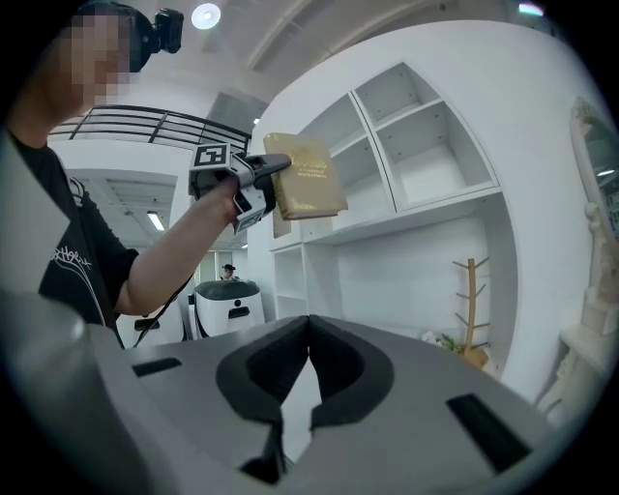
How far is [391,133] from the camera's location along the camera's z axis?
40.3cm

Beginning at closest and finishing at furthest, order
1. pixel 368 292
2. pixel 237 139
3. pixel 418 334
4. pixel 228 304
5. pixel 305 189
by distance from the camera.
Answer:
pixel 305 189
pixel 418 334
pixel 368 292
pixel 228 304
pixel 237 139

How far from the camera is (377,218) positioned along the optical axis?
0.410 meters

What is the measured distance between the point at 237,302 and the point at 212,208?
993mm

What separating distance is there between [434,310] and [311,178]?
0.647m

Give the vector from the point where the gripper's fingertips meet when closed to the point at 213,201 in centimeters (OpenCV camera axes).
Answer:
(-14.4, -12.1, 9.2)

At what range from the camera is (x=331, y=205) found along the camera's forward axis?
0.313 metres

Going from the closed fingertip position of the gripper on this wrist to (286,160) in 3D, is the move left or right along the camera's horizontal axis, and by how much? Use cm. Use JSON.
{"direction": "left", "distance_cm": 4.1}

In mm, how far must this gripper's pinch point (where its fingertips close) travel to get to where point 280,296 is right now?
721

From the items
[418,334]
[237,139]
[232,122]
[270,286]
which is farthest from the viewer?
[232,122]

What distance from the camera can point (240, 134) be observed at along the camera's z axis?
7.114 feet

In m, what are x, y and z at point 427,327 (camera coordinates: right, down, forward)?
(0.474, 0.333, 0.451)

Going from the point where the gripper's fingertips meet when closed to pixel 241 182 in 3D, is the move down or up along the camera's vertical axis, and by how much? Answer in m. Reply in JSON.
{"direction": "up", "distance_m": 0.154}

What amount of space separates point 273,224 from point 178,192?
1547mm

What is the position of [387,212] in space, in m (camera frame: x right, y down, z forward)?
(0.352, -0.150, 0.611)

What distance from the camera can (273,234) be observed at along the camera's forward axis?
2.701ft

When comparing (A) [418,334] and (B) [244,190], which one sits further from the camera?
(A) [418,334]

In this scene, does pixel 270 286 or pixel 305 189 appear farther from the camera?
pixel 270 286

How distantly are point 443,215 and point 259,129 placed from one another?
2.732 m

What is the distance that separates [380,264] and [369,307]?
219 millimetres

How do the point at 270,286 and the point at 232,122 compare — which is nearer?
the point at 270,286

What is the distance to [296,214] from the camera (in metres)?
0.277

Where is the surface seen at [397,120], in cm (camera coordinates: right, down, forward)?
(28.5, -40.5, 34.3)

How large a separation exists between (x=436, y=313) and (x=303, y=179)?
67.0 centimetres

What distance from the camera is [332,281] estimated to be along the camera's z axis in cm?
73.7

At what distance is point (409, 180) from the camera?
0.531 meters

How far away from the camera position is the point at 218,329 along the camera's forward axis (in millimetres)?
847
